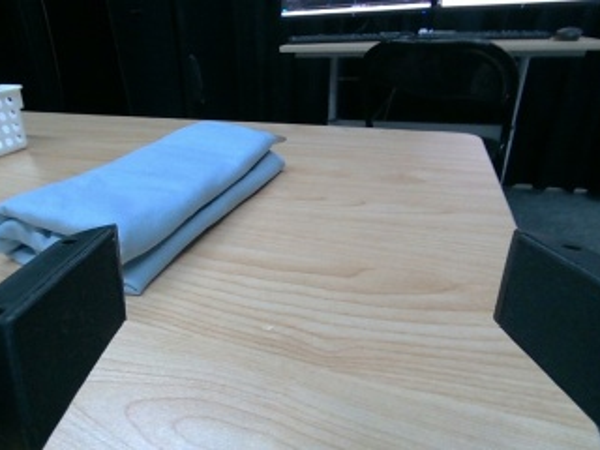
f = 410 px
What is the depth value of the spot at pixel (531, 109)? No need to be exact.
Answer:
Around 195 cm
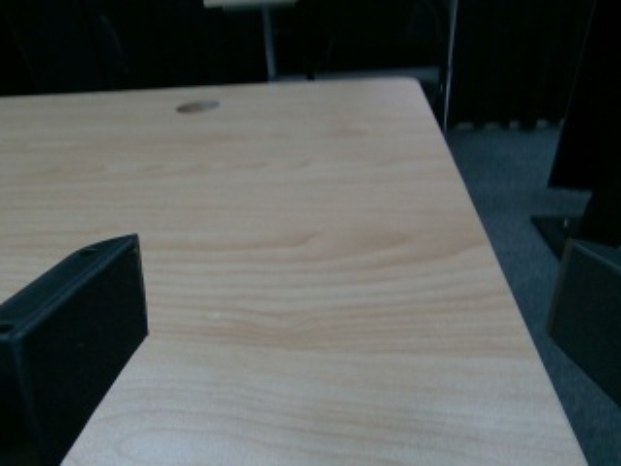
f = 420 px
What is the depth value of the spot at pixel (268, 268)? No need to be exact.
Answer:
Around 21 cm
